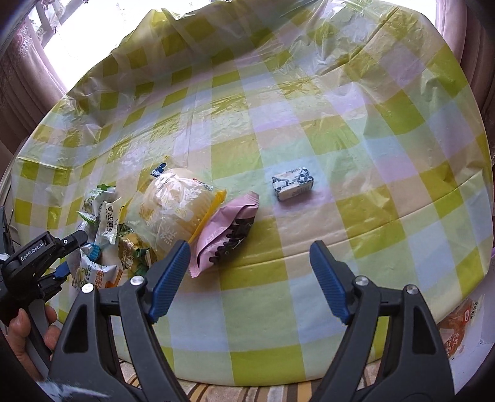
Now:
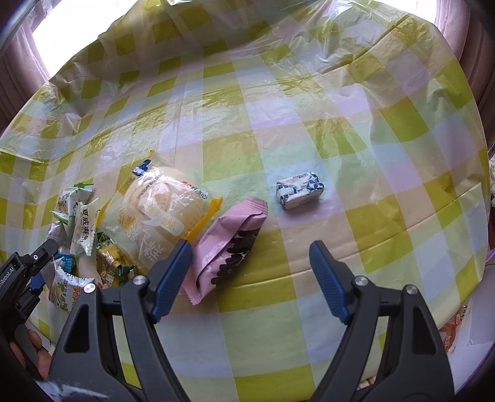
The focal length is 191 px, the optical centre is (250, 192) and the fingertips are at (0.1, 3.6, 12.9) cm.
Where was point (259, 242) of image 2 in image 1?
[256, 229]
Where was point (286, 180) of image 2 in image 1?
[280, 175]
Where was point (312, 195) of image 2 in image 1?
[303, 187]
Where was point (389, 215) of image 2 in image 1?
[380, 205]
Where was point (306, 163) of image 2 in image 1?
[301, 160]
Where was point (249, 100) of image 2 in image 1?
[253, 106]
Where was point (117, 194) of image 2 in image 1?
[138, 193]
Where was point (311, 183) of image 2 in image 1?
[302, 176]
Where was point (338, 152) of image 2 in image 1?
[331, 149]
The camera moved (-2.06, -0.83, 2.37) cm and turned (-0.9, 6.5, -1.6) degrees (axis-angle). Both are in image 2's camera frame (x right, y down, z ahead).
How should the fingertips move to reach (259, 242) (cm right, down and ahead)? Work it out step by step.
In image 1: (256, 229)
Lens distortion: small
With the camera's turn undone = (256, 229) rotated by (0.9, -6.5, 1.6) degrees = (233, 226)
Parallax in x = 233 - 259 = -26 px
Pixels from centre = 233 - 250 = -17 px
Depth = (focal length * move right - pixels from centre * move ahead) / parallax = (191 * (-2.06) - (-17) * 2.37) / (-26) = (-393.46 - (-40.29)) / (-26) = -353.17 / (-26) = 13.6 cm
Right of the camera = (x - centre x) * depth / focal length = (259 - 250) * 13.6 / 191 = 0.6 cm
Down from the camera = (y - centre y) * depth / focal length = (242 - 192) * 13.6 / 191 = 3.6 cm
Offset = (right, down, depth) - fingertips = (0.6, 3.6, 13.6) - (0.1, 3.6, 12.9) = (0.5, 0.0, 0.7) cm
Between the fingers? maybe
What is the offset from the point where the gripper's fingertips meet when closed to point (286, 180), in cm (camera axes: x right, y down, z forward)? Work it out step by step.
In image 1: (280, 175)
Lens distortion: small
With the camera's turn undone = (280, 175) rotated by (0.9, -6.5, 1.6) degrees = (259, 173)
Parallax in x = 259 - 286 = -27 px
Pixels from centre = 259 - 250 = 9 px
Depth = (focal length * move right - pixels from centre * move ahead) / parallax = (191 * (-2.06) - 9 * 2.37) / (-27) = (-393.46 - 21.33) / (-27) = -414.79 / (-27) = 15.4 cm
Right of the camera = (x - centre x) * depth / focal length = (286 - 250) * 15.4 / 191 = 2.9 cm
Down from the camera = (y - centre y) * depth / focal length = (180 - 192) * 15.4 / 191 = -1.0 cm
Offset = (right, down, depth) - fingertips = (2.9, -1.0, 15.4) - (0.1, 3.6, 12.9) = (2.8, -4.6, 2.5) cm
Between the fingers? no
